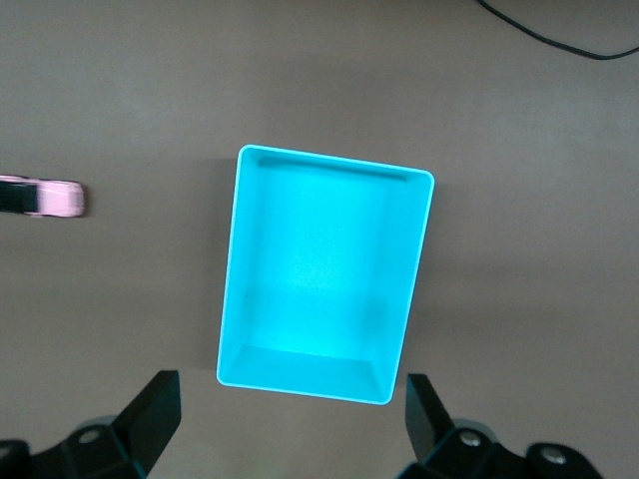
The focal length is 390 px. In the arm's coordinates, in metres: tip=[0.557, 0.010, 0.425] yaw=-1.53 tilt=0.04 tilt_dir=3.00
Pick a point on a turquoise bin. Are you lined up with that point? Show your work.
Turquoise bin: pixel (329, 229)
Spot straight below the gripper: (314, 236)
Offset right in the picture ≈ 0.023 m
Offset up in the picture ≈ 0.011 m
Picture right, in the arm's axes = (cos(yaw), sin(yaw)) = (cos(-1.53), sin(-1.53)) = (0.041, -0.999)
Picture up, in the arm's axes = (-sin(yaw), cos(yaw)) = (0.999, 0.041)
Move = offset right × picture right + offset up × picture up = 0.023 × (0.041, -0.999) + 0.011 × (0.999, 0.041) = (0.012, -0.023) m
Target = tip + move = (0.557, 0.010) + (0.012, -0.023) = (0.569, -0.013) m
Length of the move = √(0.012² + (-0.023)²) = 0.026 m
Lined up (within 0.02 m)? 0.026 ≥ 0.02, so no
